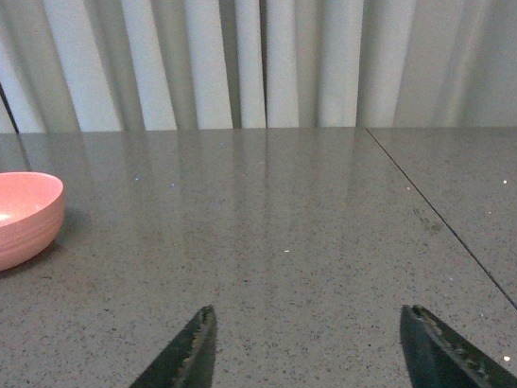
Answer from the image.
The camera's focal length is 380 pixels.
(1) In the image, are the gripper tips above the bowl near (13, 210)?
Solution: no
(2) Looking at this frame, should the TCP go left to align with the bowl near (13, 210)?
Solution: yes
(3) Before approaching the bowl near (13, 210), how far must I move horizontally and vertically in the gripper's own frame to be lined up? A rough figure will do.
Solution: 0.27 m to the left, 0.11 m down
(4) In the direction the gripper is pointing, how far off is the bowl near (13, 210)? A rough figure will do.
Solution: approximately 0.27 m
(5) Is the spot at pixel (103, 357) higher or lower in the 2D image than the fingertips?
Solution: lower
